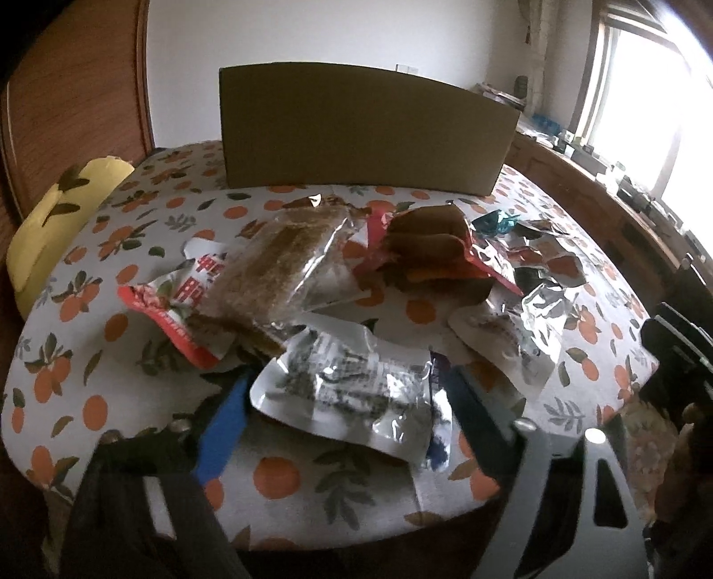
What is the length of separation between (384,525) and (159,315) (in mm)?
134

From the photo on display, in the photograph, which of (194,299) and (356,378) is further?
(194,299)

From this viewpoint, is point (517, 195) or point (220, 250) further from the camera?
point (517, 195)

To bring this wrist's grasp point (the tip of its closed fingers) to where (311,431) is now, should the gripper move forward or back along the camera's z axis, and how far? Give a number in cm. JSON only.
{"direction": "back", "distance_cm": 3.6}

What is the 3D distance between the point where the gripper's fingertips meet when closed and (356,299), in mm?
45

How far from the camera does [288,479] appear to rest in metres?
0.090

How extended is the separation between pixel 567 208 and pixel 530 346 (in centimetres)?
152.9

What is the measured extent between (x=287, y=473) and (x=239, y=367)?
0.183 ft

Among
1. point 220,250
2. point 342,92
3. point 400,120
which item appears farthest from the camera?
point 400,120

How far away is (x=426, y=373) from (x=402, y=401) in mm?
29

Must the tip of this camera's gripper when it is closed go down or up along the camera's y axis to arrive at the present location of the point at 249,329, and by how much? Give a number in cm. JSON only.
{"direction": "up", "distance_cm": 2.0}

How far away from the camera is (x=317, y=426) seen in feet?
0.312

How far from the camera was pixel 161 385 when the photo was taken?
0.106 metres

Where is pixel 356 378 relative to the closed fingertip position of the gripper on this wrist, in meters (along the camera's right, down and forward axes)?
(0.001, -0.002, -0.024)

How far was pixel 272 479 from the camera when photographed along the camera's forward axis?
0.089 meters

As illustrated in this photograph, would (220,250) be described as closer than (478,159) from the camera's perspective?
Yes

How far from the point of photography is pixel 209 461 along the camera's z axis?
64 mm

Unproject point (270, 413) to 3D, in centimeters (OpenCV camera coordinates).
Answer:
(-3.2, 4.6, 9.7)

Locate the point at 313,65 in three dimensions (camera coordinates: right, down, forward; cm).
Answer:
(-3.2, -18.5, 16.0)

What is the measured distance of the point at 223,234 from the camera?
189 mm

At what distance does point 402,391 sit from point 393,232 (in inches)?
3.77

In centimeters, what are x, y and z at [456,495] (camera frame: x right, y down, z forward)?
(4.4, 8.6, 9.0)

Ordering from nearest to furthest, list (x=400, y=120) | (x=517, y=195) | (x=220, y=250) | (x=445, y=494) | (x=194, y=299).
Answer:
1. (x=445, y=494)
2. (x=194, y=299)
3. (x=220, y=250)
4. (x=400, y=120)
5. (x=517, y=195)

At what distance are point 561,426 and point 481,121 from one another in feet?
0.904

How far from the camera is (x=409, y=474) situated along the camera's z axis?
0.316ft

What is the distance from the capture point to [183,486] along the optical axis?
0.046 metres

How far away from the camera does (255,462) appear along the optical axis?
0.093 m
